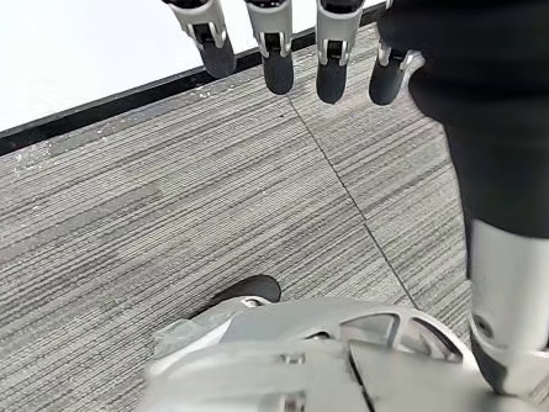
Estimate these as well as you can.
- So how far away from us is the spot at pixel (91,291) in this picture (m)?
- roughly 0.55 meters
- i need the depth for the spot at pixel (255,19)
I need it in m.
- roughly 0.15 meters
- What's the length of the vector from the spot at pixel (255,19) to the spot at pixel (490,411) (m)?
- roughly 0.15 meters
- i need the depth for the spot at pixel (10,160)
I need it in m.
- roughly 0.58 meters
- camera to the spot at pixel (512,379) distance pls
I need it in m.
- roughly 0.09 meters
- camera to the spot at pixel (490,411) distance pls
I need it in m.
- roughly 0.09 meters
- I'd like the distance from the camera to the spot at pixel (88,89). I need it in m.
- roughly 0.61 meters
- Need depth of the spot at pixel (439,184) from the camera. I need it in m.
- roughly 0.74 meters
